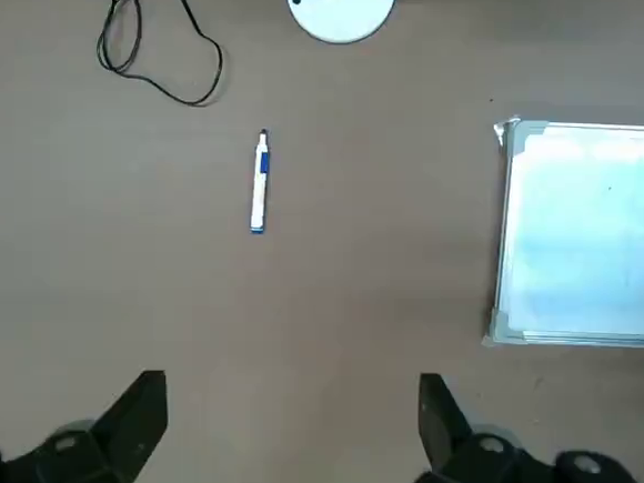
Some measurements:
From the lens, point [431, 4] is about 542 millimeters away.
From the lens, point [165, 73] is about 555 millimeters away.
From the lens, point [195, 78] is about 555 millimeters away.
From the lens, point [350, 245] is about 581 millimeters away.
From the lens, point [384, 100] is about 557 millimeters away.
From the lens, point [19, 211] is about 577 millimeters away.
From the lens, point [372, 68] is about 552 millimeters away.
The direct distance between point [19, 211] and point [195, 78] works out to 302 millimeters.
